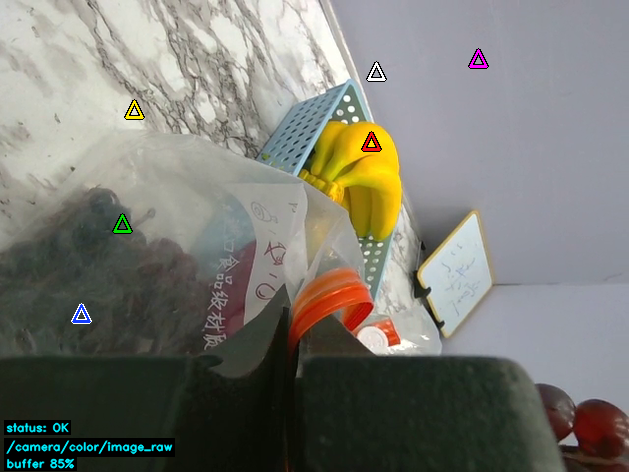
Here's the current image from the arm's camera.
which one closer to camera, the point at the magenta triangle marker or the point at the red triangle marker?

The point at the red triangle marker

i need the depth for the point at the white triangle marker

69.1 cm

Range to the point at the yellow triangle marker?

29.7 cm

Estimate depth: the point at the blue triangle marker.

24.1 cm

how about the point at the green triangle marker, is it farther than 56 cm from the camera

No

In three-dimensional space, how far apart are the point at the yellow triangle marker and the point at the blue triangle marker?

15.8 cm

